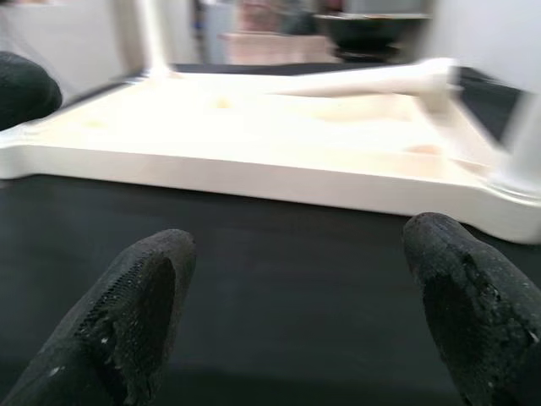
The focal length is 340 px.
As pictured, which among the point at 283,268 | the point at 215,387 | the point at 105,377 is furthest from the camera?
the point at 283,268

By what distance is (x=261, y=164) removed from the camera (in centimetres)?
27.6

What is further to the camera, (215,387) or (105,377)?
(215,387)

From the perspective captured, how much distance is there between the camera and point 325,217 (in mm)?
285

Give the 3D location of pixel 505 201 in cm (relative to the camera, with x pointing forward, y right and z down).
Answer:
(24.6, 16.7, 0.1)

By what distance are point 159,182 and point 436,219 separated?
0.26m

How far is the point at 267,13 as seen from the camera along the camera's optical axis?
4.161 feet

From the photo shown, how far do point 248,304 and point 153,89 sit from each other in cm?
44.5

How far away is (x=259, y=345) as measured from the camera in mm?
186

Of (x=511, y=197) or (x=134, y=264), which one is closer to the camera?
(x=134, y=264)

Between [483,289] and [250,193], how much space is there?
0.23 metres

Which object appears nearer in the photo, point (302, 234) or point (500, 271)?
point (500, 271)

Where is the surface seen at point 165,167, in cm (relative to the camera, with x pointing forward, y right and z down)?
(30.0, -9.2, -2.9)

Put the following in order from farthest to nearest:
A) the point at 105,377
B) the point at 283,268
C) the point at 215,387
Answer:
1. the point at 283,268
2. the point at 215,387
3. the point at 105,377

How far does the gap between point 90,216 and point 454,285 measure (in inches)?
11.28

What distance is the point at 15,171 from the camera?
1.101ft

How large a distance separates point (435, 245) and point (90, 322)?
0.245 feet

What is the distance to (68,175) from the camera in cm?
33.3

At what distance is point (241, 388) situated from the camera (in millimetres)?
167

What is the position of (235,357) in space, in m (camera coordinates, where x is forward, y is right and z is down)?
(0.180, -0.019, 0.082)

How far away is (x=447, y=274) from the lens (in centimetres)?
7.5

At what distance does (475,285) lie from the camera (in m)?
0.07

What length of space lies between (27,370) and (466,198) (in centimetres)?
27.1
